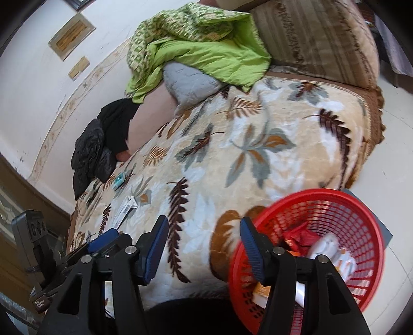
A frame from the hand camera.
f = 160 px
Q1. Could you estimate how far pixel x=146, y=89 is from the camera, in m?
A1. 0.713

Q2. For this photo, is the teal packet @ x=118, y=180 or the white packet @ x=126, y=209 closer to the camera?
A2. white packet

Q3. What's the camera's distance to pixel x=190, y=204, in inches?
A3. 12.1

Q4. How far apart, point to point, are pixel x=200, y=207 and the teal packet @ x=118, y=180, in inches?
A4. 18.6

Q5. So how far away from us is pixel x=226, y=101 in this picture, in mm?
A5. 509

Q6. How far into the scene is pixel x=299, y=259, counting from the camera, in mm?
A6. 67

